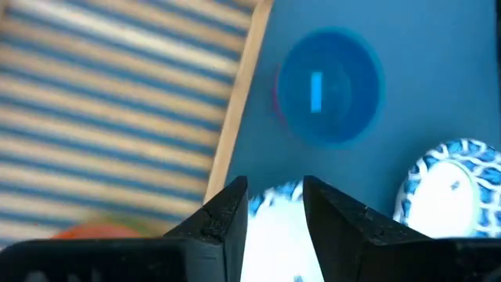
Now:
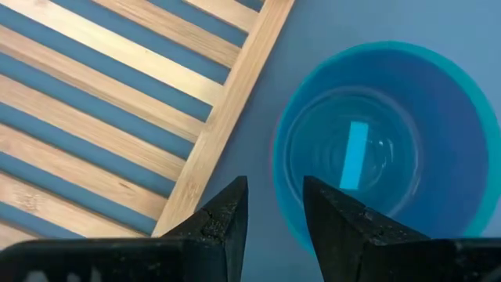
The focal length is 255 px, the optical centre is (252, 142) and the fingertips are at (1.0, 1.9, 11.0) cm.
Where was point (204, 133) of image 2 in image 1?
[234, 94]
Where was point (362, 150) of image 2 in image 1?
[319, 89]
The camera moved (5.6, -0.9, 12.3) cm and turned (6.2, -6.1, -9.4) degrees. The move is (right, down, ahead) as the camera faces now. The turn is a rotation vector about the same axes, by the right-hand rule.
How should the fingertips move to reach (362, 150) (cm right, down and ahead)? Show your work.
In image 1: (319, 89)
Lens distortion: too large to triangulate
Depth ≈ 16.1 cm
Right of the camera = (x − centre x) × depth / focal length = (362 − 252) × 16.1 / 255 = 6.9 cm
Down from the camera = (y − centre y) × depth / focal length = (150 − 142) × 16.1 / 255 = 0.5 cm
From the fingertips = (right, down, depth) − fingertips = (6.9, 0.5, 16.1) − (1.0, 1.9, 11.0) = (5.9, -1.4, 5.1) cm
Between the fingers? no
